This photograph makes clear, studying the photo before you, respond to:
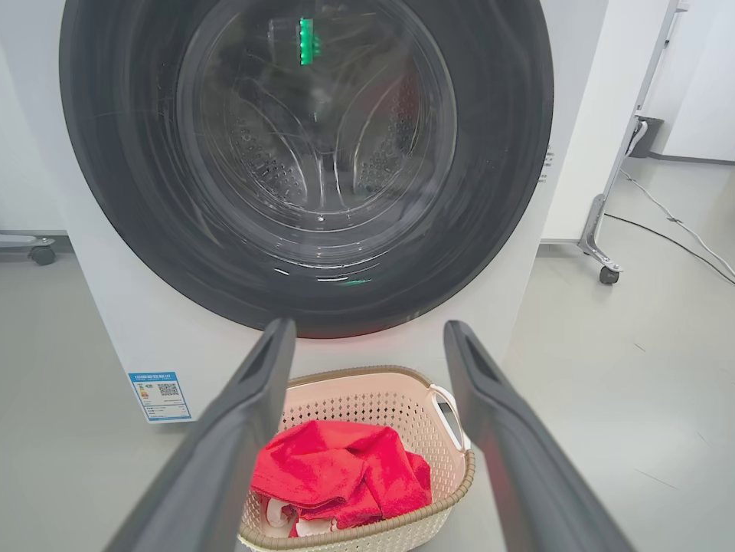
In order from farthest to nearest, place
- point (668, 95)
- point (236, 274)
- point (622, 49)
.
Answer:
point (668, 95), point (622, 49), point (236, 274)

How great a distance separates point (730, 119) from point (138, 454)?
4.325 meters

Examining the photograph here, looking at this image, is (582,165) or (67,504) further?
(582,165)

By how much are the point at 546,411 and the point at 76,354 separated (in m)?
0.920

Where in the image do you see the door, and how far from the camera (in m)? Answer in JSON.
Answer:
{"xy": [306, 153], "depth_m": 0.462}

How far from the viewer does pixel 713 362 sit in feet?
2.742

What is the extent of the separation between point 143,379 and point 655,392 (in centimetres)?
94.5

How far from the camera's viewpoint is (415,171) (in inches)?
18.26

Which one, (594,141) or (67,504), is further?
(594,141)

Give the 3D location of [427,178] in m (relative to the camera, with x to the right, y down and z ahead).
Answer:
(0.075, -0.120, 0.463)

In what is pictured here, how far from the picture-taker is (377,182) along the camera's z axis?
1.564 ft

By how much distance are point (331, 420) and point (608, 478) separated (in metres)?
0.449

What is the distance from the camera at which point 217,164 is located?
439mm

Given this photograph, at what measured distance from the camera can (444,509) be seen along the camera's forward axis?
394mm

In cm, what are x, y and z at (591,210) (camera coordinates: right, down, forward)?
(72.4, -21.0, 119.0)

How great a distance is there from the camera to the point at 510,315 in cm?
56.8

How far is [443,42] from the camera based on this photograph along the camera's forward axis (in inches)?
14.74

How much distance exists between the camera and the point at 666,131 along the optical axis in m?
2.940
